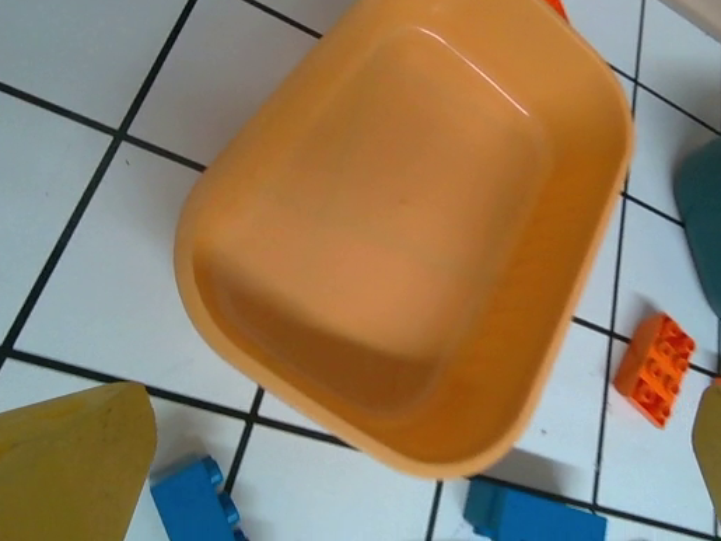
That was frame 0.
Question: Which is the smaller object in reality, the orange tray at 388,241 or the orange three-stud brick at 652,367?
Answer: The orange three-stud brick.

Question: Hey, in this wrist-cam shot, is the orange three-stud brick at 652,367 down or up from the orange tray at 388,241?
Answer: Down.

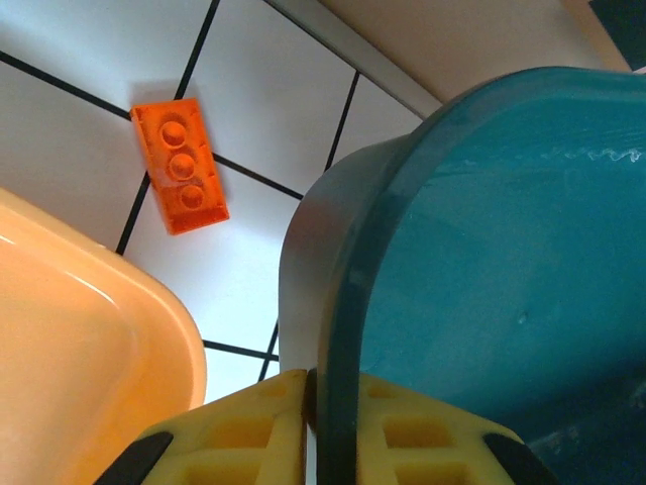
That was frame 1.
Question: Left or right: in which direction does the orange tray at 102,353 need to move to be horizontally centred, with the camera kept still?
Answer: Right.

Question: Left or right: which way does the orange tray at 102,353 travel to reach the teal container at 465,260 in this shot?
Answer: Right.

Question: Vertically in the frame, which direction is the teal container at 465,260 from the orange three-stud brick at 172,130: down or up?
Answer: Down.

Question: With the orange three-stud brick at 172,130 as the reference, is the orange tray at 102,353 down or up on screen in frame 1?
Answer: Down.

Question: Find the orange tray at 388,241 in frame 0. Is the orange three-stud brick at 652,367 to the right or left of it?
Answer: Right.

